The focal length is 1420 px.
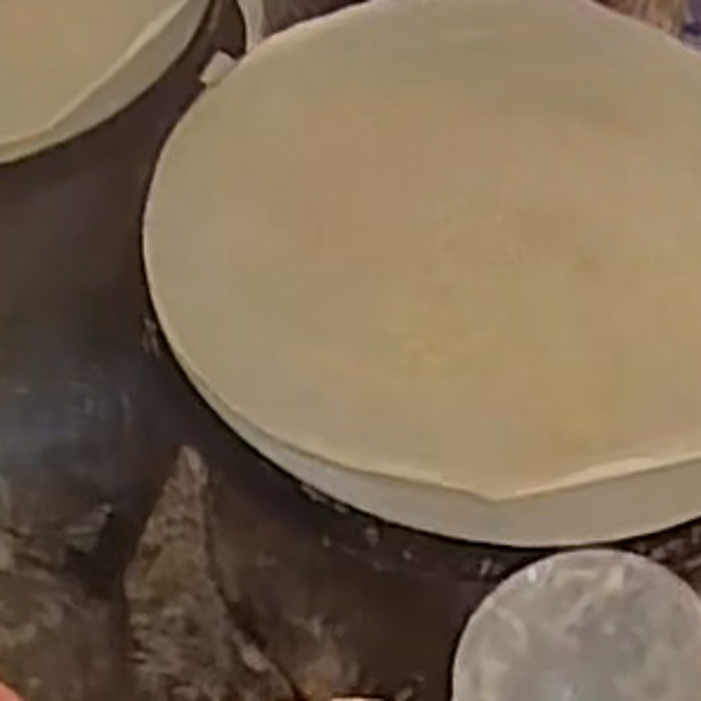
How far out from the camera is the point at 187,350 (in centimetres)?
75.1

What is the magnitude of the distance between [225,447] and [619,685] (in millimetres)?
278

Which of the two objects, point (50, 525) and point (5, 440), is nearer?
point (5, 440)

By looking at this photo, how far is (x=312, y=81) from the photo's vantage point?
2.895ft

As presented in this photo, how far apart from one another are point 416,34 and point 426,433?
30.2 cm

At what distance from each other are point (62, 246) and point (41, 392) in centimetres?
18.2

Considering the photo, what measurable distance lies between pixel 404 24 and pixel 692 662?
0.509m

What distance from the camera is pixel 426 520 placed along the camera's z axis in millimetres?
710

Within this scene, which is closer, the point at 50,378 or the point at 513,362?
the point at 513,362

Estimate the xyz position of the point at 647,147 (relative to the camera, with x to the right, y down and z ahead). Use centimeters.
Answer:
(17.7, -12.2, 87.4)

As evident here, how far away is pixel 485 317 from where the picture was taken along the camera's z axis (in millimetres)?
789

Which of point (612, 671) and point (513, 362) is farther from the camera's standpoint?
point (513, 362)

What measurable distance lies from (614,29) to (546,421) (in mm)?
298

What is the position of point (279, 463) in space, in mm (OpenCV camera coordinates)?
(-36, 57, 720)

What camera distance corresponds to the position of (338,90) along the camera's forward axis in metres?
0.878

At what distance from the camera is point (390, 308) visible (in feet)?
2.530

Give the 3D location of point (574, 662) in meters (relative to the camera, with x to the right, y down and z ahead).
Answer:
(0.081, 0.114, 0.531)

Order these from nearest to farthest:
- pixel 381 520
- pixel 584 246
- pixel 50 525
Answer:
pixel 381 520, pixel 584 246, pixel 50 525

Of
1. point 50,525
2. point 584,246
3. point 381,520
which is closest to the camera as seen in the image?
point 381,520

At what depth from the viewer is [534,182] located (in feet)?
2.796

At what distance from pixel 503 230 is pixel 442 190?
43mm

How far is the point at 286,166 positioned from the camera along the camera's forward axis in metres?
0.840

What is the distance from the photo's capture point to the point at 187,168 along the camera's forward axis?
840 mm
